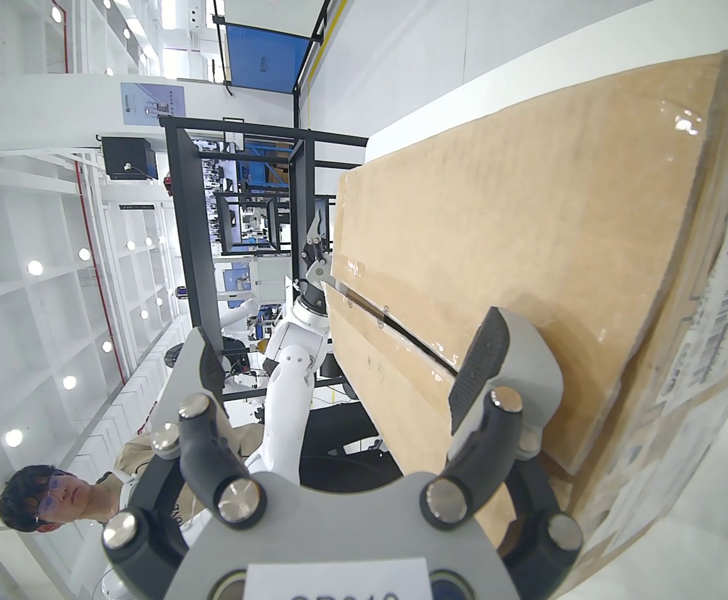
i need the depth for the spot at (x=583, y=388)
8.6 cm
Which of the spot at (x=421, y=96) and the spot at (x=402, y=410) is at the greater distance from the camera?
the spot at (x=421, y=96)
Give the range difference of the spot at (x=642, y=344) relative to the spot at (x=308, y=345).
-40.0 cm
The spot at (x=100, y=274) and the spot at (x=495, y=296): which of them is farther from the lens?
the spot at (x=100, y=274)
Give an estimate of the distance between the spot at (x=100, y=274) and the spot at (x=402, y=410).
536.2 cm
